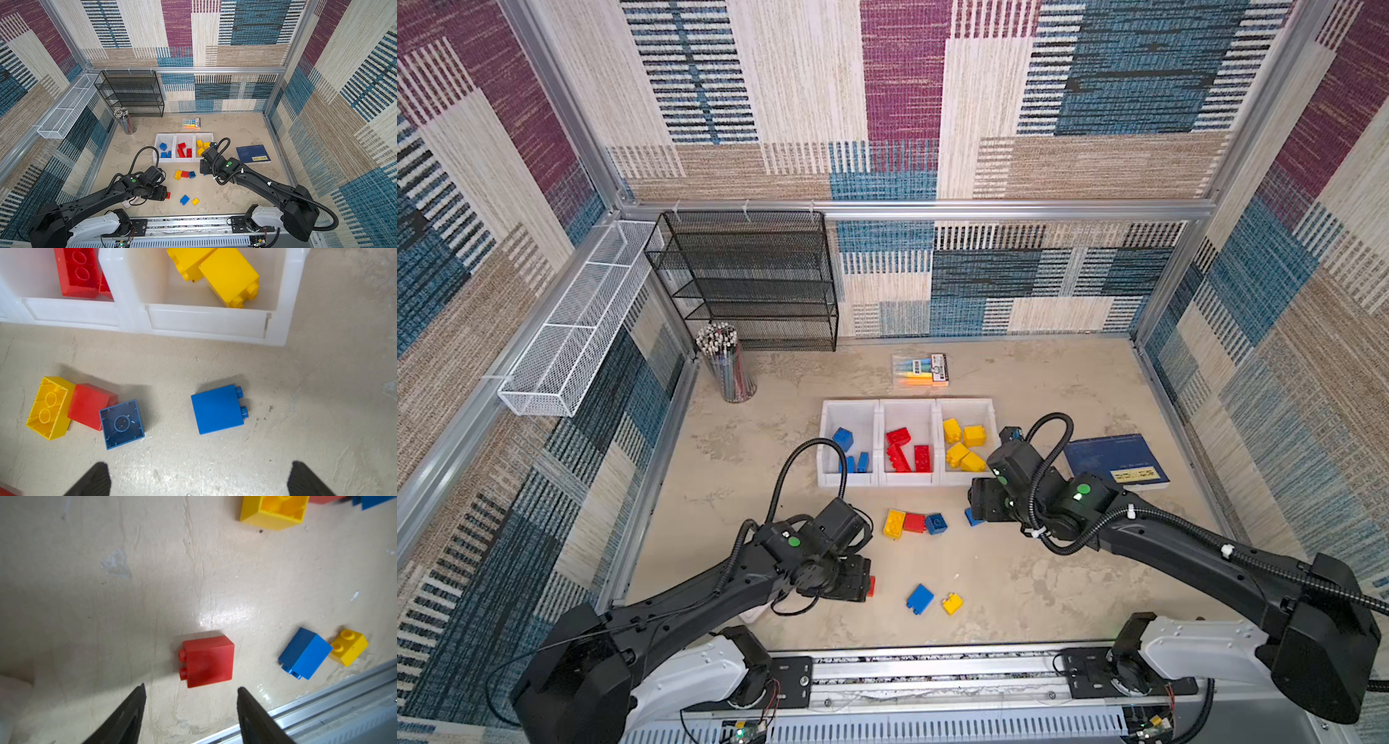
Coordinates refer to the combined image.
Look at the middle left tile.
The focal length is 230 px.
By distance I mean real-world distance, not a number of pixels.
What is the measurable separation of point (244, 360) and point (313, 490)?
0.136 m

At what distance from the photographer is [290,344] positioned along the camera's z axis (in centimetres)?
19.9

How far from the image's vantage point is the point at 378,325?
18.3 cm

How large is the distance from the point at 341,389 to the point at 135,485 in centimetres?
20.0

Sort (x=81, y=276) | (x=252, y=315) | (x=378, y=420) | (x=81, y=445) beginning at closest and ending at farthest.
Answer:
(x=252, y=315) → (x=378, y=420) → (x=81, y=276) → (x=81, y=445)

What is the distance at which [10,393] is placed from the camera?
26.7 centimetres

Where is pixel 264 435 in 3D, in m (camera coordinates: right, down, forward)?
(0.057, 0.050, 0.204)

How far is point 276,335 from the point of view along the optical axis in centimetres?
16.6

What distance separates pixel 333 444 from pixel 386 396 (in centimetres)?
5.4

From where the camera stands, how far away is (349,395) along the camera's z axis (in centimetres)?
18.9

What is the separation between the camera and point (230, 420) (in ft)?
0.640

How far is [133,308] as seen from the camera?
0.578 feet

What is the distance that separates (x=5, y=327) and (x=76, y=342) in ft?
0.331

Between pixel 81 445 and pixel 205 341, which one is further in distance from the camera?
pixel 81 445

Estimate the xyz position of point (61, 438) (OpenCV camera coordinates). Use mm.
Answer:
(-143, 63, 251)

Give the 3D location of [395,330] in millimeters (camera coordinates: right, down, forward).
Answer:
(156, -31, 181)

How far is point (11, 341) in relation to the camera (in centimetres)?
26.8

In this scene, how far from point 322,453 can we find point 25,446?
29.6 centimetres

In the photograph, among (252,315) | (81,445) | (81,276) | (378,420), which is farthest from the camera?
(81,445)

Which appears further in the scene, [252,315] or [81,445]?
[81,445]

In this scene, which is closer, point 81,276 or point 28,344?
point 81,276

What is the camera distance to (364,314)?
185 mm

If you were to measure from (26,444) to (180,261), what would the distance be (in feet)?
0.807
